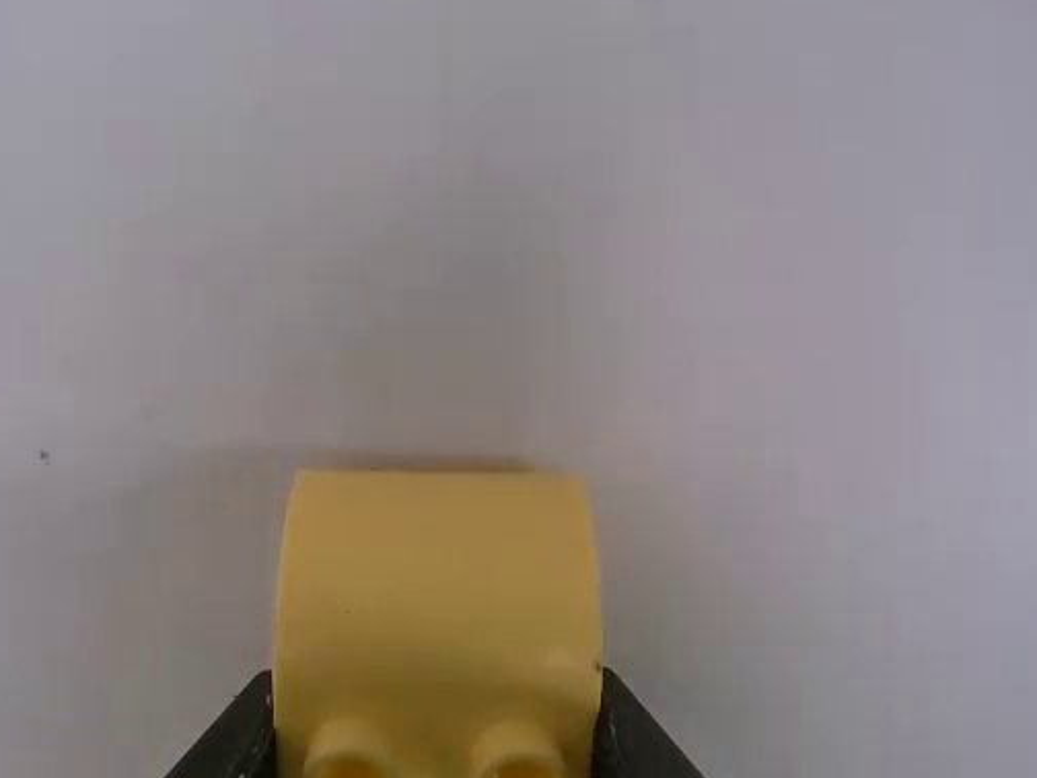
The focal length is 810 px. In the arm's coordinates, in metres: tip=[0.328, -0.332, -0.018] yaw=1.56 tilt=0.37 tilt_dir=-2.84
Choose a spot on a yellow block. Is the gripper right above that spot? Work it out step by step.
Yellow block: at (439, 581)
Going straight down, the gripper lands at: (425, 715)
Gap right in the picture ≈ 0.003 m
Gap up in the picture ≈ 0.020 m
Picture right, in the arm's axes = (cos(yaw), sin(yaw)) = (cos(1.56), sin(1.56)) = (0.011, 1.000)
Picture up, in the arm's axes = (-sin(yaw), cos(yaw)) = (-1.000, 0.011)
Move = gap right * picture right + gap up * picture up = 0.003 * (0.011, 1.000) + 0.020 * (-1.000, 0.011) = (-0.020, 0.003) m
Target = tip + move = (0.328, -0.332) + (-0.020, 0.003) = (0.308, -0.329) m
Length of the move = sqrt((-0.020)^2 + 0.003^2) = 0.02022 m
Lined up (within 0.02 m)? 0.02022 >= 0.02, so no
